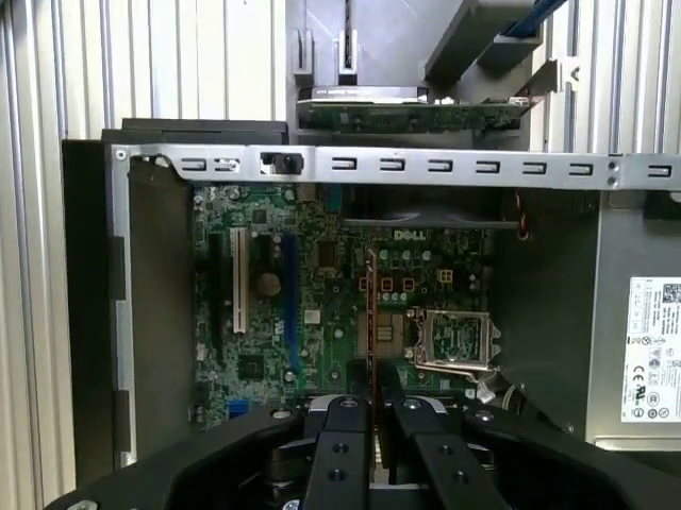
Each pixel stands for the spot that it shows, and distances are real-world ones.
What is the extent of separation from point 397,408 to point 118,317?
15.4 centimetres

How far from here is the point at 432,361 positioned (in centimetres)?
35.4

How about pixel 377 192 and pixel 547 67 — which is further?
pixel 547 67

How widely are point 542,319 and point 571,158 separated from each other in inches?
4.63

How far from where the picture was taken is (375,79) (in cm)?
34.5

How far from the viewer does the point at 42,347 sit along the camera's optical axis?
0.37 m

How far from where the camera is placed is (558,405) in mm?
251

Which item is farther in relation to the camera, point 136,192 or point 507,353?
point 507,353

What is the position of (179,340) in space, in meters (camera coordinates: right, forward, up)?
(-0.128, 0.330, -0.064)

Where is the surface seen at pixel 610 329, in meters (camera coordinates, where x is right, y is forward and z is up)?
(0.141, 0.218, -0.037)

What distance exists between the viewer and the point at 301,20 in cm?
33.9

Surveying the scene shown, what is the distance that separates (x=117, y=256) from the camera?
20.1 centimetres

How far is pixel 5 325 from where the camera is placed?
1.197 ft

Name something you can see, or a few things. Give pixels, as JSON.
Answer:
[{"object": "ram", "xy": [371, 309]}]

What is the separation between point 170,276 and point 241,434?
24.1cm

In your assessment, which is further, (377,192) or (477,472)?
(377,192)

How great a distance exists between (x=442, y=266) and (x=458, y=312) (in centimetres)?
4.2

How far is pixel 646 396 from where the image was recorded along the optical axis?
221mm
